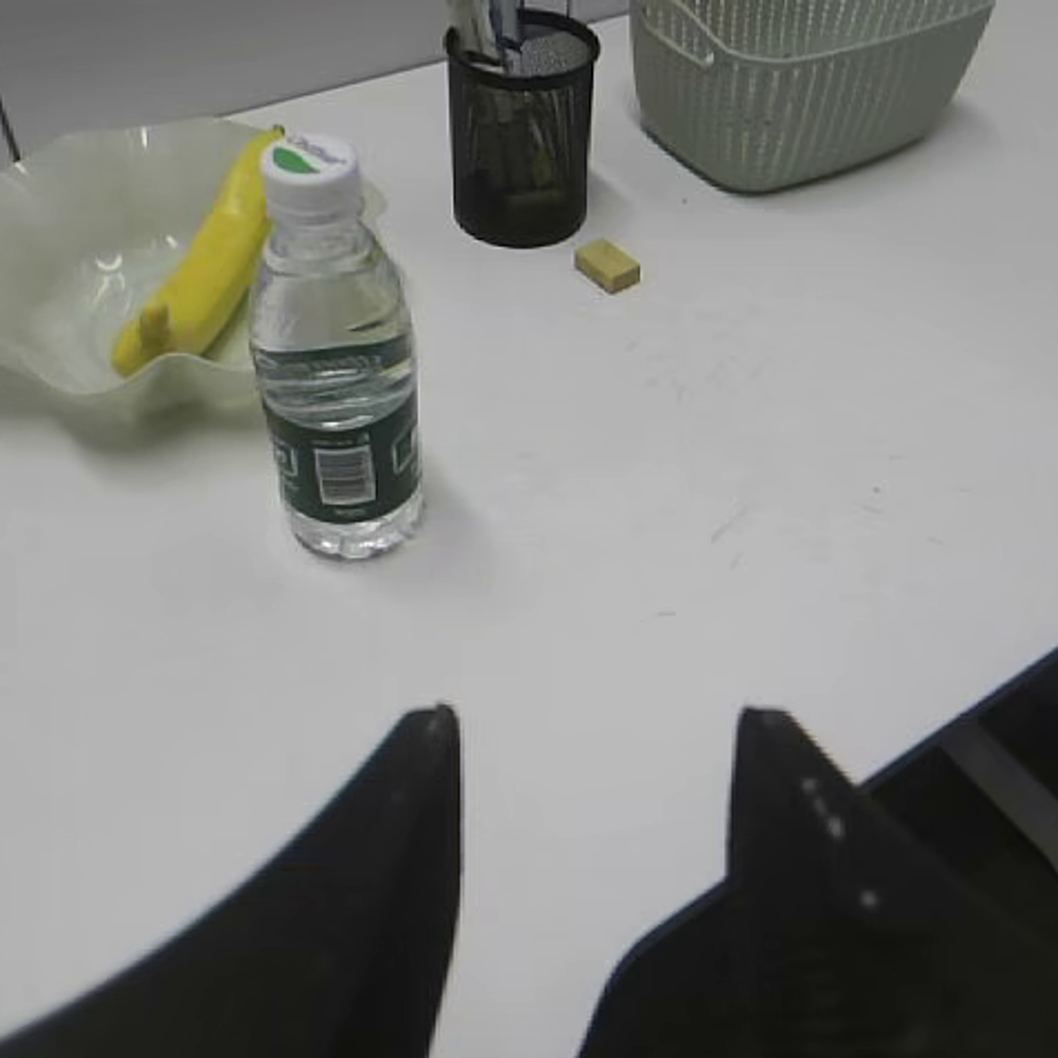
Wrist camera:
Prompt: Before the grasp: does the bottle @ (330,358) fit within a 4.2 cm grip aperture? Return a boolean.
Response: false

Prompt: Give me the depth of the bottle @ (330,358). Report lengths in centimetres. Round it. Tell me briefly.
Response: Seen from the camera, the bottle @ (330,358) lies at a depth of 38 cm.

